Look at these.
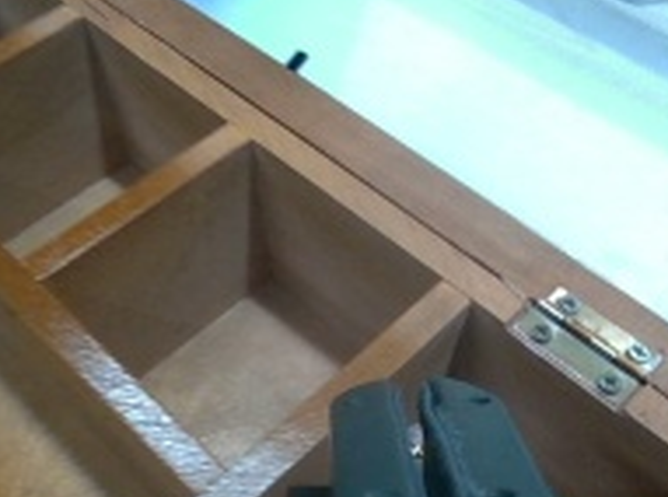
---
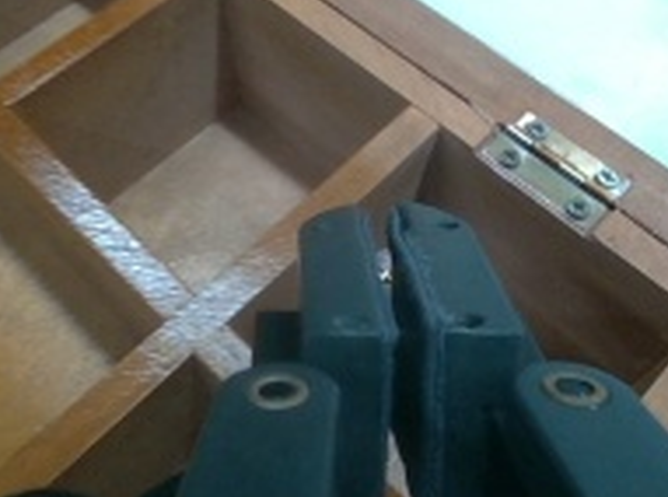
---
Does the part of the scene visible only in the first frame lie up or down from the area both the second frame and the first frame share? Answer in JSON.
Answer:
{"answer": "up"}
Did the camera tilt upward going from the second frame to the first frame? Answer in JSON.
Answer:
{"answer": "yes"}
